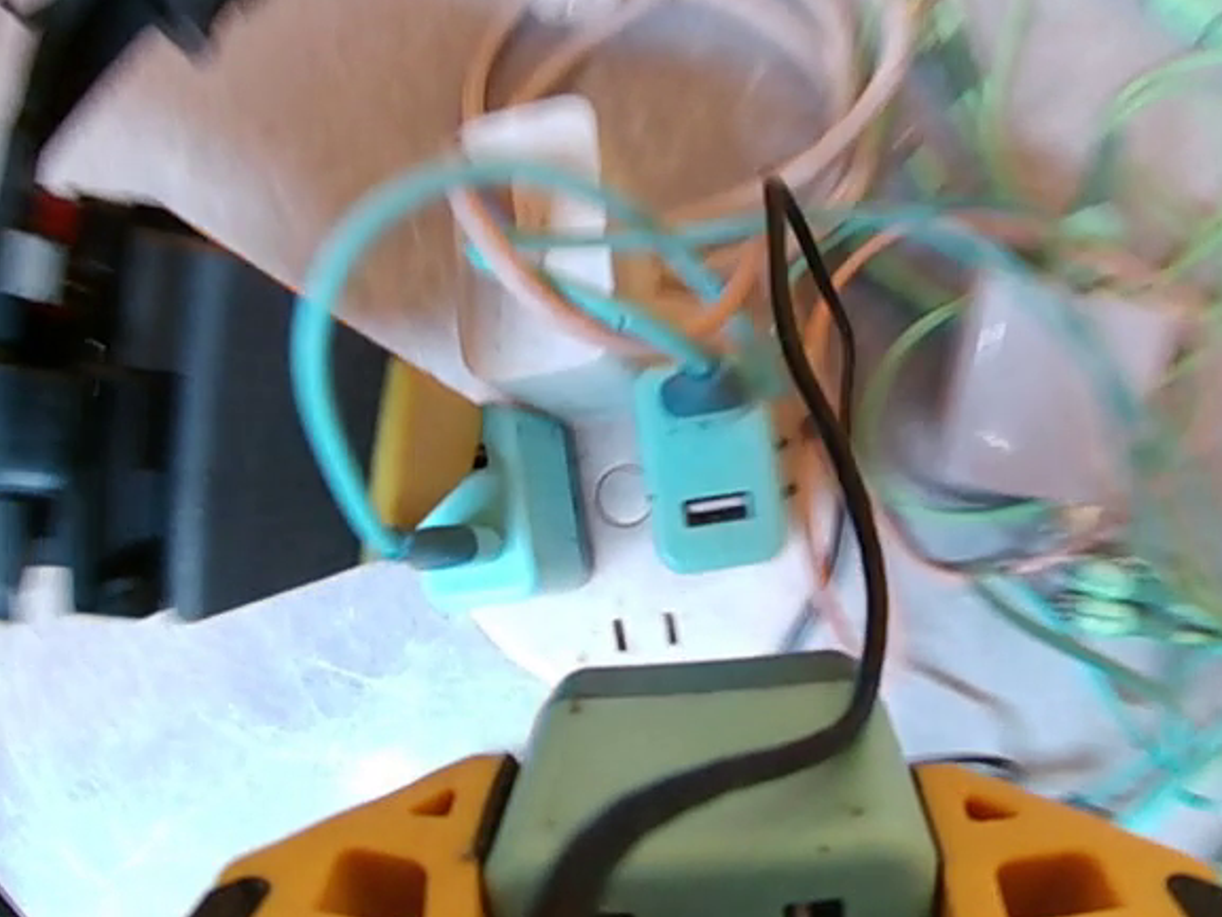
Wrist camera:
For the teal USB plug at <706, 435>, the width is 2.5 cm.
Lengthwise, the teal USB plug at <706, 435> comes in at around 3.7 cm.
The distance of the teal USB plug at <706, 435> from the USB port at <706, 511> is about 1.4 cm.
